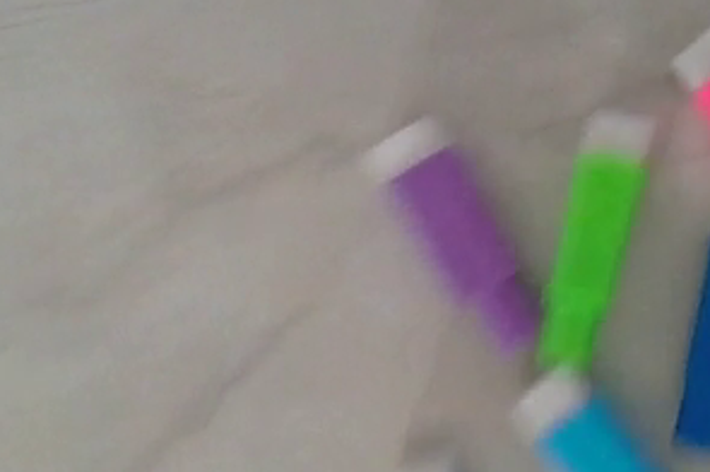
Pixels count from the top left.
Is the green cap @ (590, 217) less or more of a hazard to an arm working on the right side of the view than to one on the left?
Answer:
more
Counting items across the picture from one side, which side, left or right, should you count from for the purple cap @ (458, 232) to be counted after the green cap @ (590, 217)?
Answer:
right
